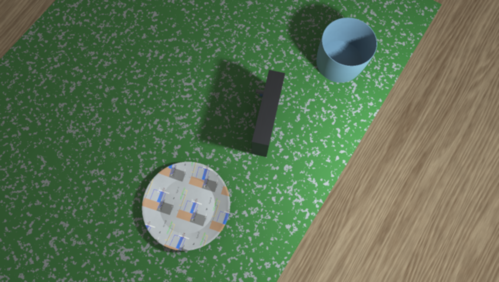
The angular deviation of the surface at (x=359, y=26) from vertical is 0°.
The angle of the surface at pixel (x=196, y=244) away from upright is 63°.
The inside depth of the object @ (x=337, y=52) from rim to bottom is 11 centimetres.
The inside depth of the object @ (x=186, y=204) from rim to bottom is 2 centimetres.
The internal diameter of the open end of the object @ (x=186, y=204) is 22 centimetres.
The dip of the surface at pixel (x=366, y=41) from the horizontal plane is 88°.
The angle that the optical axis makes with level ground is 75°.
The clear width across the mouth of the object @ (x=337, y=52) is 14 centimetres.
